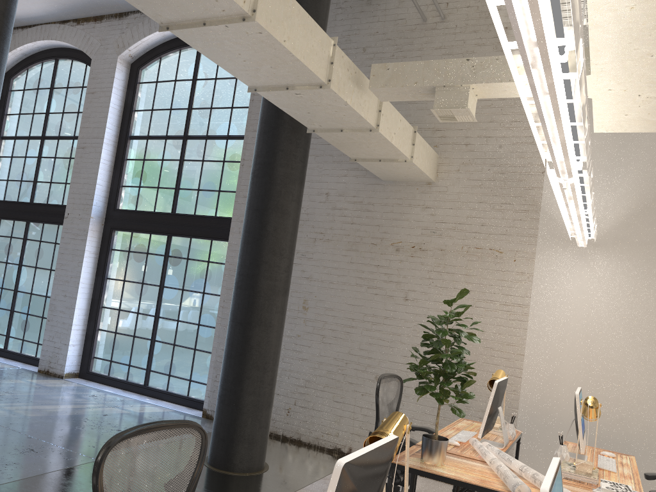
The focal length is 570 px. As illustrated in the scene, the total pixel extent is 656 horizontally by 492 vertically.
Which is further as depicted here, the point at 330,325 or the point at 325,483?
the point at 330,325

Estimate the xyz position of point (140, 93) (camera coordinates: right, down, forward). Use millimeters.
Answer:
(-2812, -2415, 8526)

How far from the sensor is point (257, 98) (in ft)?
23.5

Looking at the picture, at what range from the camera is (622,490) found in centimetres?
299

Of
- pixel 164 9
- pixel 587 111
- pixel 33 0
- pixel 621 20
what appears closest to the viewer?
pixel 587 111

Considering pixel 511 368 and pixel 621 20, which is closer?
pixel 621 20

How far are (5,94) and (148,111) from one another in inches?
132

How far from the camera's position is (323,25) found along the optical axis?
216 inches

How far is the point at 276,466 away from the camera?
538cm

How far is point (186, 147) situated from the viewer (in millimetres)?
7993

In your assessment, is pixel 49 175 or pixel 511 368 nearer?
pixel 511 368

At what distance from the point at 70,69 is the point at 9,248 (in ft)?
10.2

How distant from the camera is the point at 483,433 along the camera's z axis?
3.98 m

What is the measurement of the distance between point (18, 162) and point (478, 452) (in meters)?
8.99

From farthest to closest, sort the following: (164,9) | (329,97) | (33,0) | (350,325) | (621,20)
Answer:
1. (33,0)
2. (350,325)
3. (329,97)
4. (164,9)
5. (621,20)

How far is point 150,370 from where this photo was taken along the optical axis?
7.76 metres

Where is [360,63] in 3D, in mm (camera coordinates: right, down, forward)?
(375, -2216, 6588)

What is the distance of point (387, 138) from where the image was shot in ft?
15.3

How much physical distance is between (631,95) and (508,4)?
8.29ft

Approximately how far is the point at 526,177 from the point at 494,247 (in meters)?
0.75

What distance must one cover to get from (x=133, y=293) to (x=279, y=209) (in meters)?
3.81

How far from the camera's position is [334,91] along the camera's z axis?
3.77 meters

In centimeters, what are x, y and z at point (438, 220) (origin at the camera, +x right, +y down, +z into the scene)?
(116, -36, 594)
